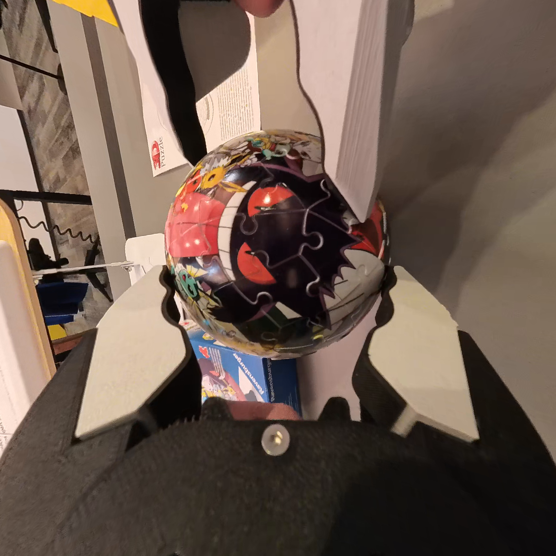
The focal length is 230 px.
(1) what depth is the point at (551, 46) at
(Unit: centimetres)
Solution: around 11.3 centimetres
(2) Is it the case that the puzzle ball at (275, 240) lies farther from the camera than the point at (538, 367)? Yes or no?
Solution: no
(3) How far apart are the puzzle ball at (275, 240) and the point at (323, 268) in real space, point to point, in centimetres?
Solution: around 2.1 centimetres
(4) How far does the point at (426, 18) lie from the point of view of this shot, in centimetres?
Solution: around 13.8 centimetres
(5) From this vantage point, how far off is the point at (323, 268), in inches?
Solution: around 3.5 inches
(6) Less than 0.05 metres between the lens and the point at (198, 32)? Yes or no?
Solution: no
